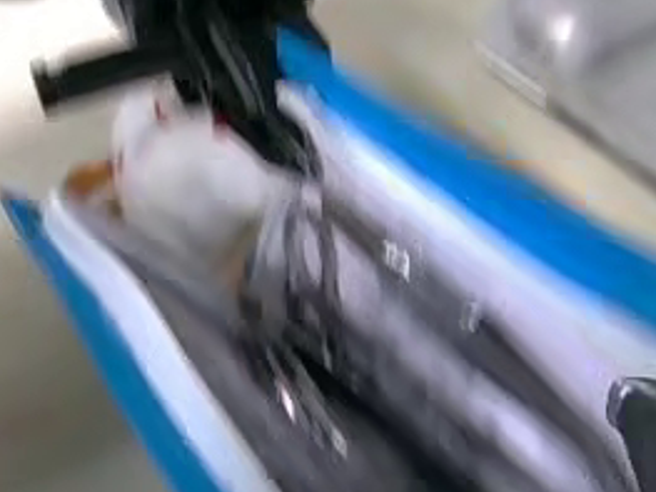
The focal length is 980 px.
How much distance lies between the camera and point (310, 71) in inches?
9.07

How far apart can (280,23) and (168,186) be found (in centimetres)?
5.9

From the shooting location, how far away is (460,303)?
190 mm

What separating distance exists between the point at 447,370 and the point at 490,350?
0.53 inches

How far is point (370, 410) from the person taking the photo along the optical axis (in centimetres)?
21.6

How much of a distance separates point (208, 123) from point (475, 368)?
0.466ft

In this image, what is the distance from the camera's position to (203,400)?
0.527 feet

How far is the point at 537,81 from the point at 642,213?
6.7cm

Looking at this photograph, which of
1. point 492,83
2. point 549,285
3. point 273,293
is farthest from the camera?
point 492,83

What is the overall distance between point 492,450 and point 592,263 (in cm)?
4.3

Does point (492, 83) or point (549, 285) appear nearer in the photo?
point (549, 285)

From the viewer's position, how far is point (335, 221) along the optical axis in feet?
0.756

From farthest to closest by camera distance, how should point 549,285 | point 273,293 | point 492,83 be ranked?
point 492,83 → point 273,293 → point 549,285

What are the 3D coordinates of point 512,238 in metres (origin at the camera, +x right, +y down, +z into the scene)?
(0.030, -0.001, 0.172)

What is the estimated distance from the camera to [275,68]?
0.249 m

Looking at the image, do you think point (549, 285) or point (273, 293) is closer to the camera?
point (549, 285)

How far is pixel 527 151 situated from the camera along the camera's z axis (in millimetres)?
311

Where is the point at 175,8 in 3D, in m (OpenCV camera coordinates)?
(-0.042, -0.065, 0.275)

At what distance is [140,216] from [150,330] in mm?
136

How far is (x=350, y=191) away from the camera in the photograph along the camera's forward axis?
0.223 meters

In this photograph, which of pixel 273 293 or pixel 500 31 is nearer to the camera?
pixel 273 293

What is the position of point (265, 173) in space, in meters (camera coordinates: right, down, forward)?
(-0.019, -0.021, 0.291)

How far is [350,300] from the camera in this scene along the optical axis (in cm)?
22.7
